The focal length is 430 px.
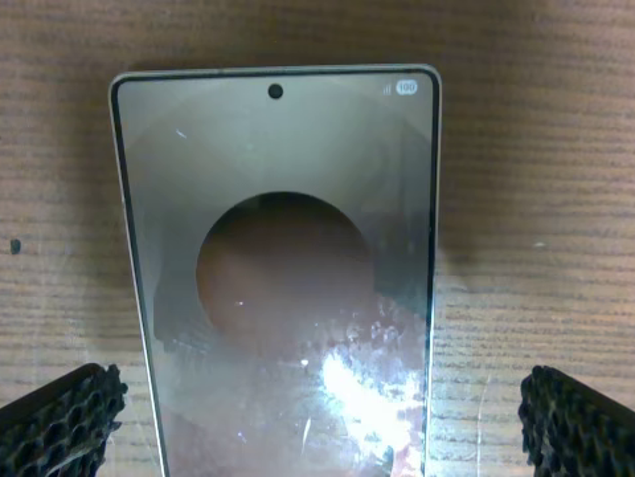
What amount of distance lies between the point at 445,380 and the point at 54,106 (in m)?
0.132

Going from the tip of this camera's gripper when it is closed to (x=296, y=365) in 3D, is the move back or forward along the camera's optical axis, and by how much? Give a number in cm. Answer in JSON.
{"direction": "forward", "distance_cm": 2.1}

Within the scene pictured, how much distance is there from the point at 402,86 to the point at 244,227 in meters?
0.050

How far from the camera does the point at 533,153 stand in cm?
11.6

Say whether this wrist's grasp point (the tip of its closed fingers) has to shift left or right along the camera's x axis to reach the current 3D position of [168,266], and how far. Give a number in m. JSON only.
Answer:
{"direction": "left", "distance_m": 0.037}

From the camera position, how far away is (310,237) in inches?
4.22

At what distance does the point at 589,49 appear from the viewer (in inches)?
4.34

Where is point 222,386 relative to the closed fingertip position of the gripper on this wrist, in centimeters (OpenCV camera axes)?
(-2.6, 0.6, 2.1)

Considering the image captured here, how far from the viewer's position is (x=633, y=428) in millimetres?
66

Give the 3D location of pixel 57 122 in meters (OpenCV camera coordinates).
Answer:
(-0.066, -0.029, 0.109)

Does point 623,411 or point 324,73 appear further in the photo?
point 324,73

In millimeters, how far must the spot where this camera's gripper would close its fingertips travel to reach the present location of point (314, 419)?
31

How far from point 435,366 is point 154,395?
82mm

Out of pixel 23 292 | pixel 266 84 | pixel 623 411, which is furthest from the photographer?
pixel 23 292

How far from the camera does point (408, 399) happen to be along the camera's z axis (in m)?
0.120

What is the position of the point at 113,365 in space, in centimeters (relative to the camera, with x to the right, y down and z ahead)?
(-5.9, 3.7, 12.5)

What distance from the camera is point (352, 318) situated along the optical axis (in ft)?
0.371

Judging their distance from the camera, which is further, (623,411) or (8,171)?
(8,171)

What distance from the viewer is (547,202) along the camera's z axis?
11.9 cm

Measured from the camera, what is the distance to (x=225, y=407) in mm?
118

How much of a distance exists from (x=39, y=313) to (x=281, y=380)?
7.0cm

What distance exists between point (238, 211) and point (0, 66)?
0.069 m

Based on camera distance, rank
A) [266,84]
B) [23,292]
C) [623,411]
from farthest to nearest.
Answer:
[23,292] > [266,84] > [623,411]

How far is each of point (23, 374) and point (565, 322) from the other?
0.527 feet

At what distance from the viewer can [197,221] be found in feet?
0.345

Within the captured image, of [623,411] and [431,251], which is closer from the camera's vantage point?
[623,411]

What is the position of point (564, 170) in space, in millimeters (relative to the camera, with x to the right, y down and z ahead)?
(68, -19, 117)
